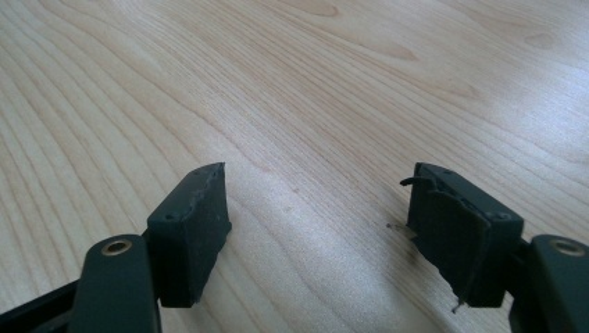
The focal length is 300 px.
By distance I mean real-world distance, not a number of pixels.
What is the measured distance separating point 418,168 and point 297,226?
4.4cm

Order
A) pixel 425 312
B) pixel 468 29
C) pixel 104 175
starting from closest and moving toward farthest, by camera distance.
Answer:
pixel 425 312, pixel 104 175, pixel 468 29

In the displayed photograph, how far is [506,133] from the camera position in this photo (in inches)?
4.93

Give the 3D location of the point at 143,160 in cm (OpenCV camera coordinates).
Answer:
(-5.9, -0.3, 11.9)

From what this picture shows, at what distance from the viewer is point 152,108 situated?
0.435ft

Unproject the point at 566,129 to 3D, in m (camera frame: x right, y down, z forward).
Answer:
(0.115, -0.016, 0.126)

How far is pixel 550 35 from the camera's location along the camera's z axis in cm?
15.7

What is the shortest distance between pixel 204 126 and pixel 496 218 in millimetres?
107

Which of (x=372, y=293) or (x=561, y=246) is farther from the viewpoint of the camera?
(x=372, y=293)

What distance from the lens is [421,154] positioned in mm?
120

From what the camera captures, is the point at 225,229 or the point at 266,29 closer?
the point at 225,229

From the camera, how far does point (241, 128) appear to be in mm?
127

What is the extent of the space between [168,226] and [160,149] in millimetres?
69

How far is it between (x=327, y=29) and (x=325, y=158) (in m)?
0.08

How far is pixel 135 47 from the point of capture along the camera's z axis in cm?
15.3

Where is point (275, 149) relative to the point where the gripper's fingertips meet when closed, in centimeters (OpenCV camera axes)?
(-1.6, -1.6, 0.9)

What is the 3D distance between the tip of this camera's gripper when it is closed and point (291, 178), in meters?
0.01

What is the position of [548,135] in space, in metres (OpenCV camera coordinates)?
(0.107, -0.013, 0.125)

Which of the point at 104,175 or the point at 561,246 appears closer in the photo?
the point at 561,246

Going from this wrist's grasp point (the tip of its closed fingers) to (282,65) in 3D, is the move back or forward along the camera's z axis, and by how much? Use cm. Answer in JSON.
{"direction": "forward", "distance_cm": 3.3}

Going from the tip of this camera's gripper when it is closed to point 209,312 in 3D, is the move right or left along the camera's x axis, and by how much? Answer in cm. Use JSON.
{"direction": "left", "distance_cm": 3.5}

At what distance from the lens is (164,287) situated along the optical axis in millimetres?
66

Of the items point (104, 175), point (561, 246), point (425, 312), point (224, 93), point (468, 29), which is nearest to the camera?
point (561, 246)

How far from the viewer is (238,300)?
0.09 meters

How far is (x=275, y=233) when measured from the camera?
0.10 m

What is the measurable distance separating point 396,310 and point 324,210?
3.9 cm

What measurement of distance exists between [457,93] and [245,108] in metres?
0.10
